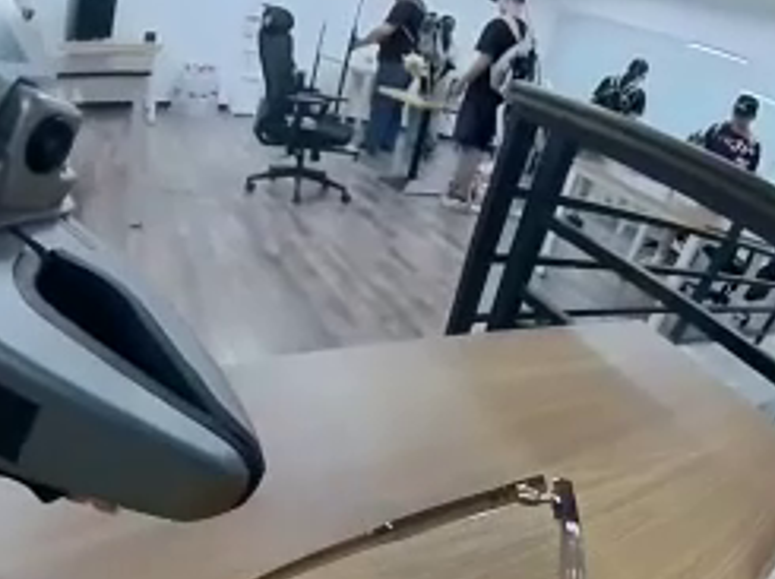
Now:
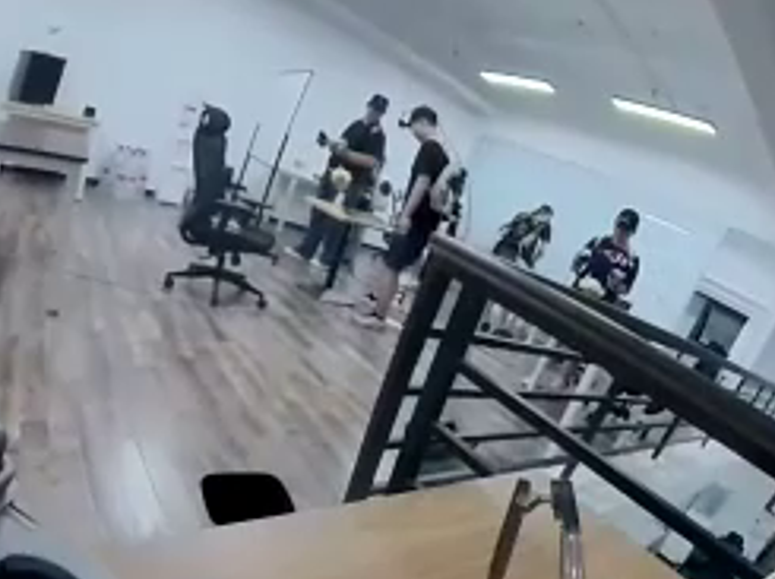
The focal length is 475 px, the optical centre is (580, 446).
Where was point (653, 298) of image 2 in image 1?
hidden
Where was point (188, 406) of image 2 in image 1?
[276, 298]
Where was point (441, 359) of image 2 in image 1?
[527, 221]
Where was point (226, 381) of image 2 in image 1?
[313, 272]
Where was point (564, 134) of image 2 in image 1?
[651, 3]
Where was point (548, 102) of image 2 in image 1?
out of view
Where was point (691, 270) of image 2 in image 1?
out of view
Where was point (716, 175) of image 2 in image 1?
out of view
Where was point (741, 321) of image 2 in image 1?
out of view
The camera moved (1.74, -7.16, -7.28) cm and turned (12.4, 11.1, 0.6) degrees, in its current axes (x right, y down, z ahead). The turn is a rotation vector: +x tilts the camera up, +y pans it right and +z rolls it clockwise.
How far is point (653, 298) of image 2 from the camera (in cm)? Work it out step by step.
Same point in image 1: hidden, so can't triangulate
Depth by eye ≈ 506.1 cm
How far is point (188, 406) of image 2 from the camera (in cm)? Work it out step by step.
Same point in image 1: (276, 298)
Lens distortion: too large to triangulate
Depth by eye ≈ 162.3 cm
